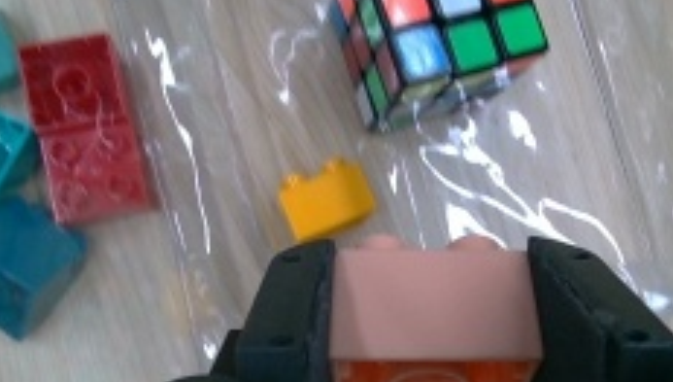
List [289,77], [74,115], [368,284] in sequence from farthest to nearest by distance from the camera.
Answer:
[289,77], [74,115], [368,284]

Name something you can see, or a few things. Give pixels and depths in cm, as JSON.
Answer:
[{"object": "salmon-orange building brick", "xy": [432, 351], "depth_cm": 9.2}]

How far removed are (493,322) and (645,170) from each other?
217 mm

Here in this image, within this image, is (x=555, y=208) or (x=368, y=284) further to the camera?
(x=555, y=208)

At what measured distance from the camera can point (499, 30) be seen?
21.6cm

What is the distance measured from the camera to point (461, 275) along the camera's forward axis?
104 mm

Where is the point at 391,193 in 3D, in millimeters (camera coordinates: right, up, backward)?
(23, -2, -260)

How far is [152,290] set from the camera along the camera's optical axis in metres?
0.243

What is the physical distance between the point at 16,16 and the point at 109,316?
12.0cm

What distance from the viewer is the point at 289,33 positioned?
26.7cm

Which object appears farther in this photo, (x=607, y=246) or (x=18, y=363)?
(x=607, y=246)

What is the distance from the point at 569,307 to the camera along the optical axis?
81 mm

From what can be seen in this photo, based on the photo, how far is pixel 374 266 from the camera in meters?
0.107

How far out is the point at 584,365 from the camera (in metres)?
0.074

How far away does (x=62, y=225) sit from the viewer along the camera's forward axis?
231 mm

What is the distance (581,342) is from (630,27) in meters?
0.253

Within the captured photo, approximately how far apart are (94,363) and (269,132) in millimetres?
110

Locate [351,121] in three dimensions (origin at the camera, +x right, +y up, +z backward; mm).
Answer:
(6, 28, -263)
